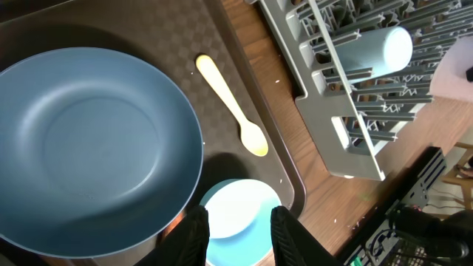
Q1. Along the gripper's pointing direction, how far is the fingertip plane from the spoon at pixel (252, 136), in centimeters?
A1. It's 24 centimeters.

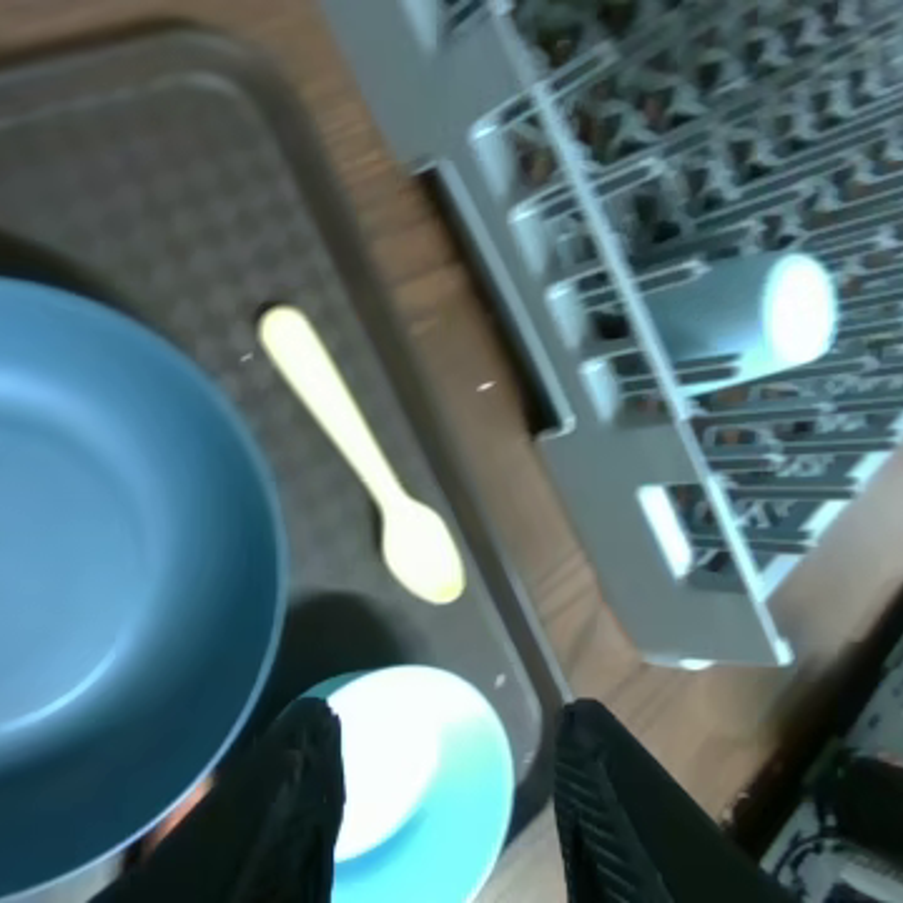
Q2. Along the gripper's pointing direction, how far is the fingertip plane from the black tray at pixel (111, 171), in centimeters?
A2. It's 28 centimeters.

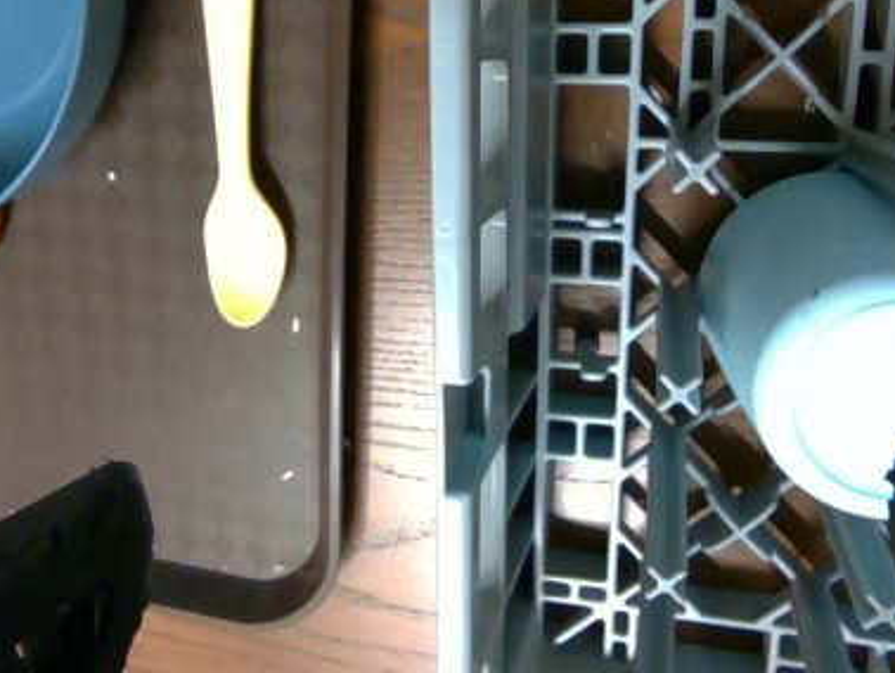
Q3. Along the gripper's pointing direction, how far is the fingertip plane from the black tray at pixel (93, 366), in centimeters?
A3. It's 20 centimeters.

